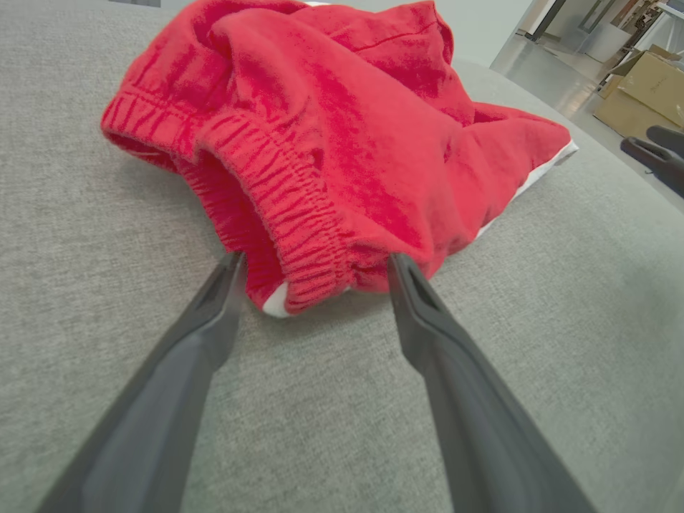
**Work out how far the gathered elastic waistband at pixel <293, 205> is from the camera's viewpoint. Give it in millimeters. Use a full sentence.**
The gathered elastic waistband at pixel <293, 205> lies at roughly 98 millimeters from the camera.

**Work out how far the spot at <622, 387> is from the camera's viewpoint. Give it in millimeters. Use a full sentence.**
The spot at <622, 387> lies at roughly 196 millimeters from the camera.

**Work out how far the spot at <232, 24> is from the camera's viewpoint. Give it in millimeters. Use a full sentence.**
The spot at <232, 24> lies at roughly 110 millimeters from the camera.

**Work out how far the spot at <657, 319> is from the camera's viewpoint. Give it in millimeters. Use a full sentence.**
The spot at <657, 319> lies at roughly 253 millimeters from the camera.

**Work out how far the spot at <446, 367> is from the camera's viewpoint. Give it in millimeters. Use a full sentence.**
The spot at <446, 367> lies at roughly 74 millimeters from the camera.

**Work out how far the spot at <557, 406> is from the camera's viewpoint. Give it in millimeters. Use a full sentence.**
The spot at <557, 406> lies at roughly 166 millimeters from the camera.

